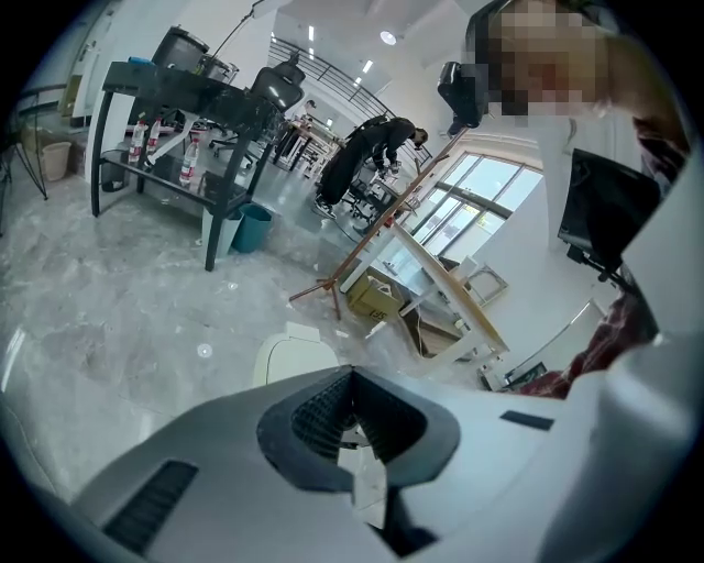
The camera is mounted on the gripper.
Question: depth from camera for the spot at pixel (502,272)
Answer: 2.67 metres

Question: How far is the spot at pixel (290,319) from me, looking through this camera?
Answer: 0.95 metres

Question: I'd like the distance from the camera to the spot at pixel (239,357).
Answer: 0.61 metres

